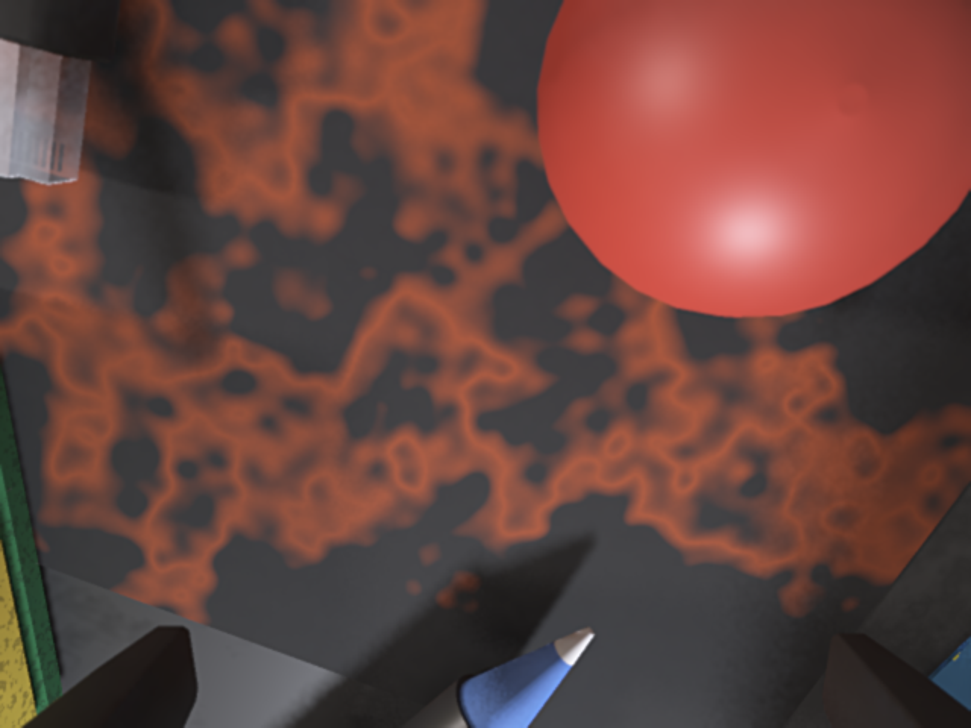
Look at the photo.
Going by the hand-eye camera, the hand must shift toward the ball up.
Viewed through the wrist-mounted camera, the plug is displaced vertically from the gripper's boresight by 0.070 m up.
The TCP, moving up or down in the tool frame to center on the point at <15, 179>, needs to go 0.058 m up.
The sideways and vertical offset from the gripper's axis to the point at <688, 338> is 0.026 m to the right and 0.036 m up.
The along-axis distance from the fingertips to the plug works out to 0.010 m.
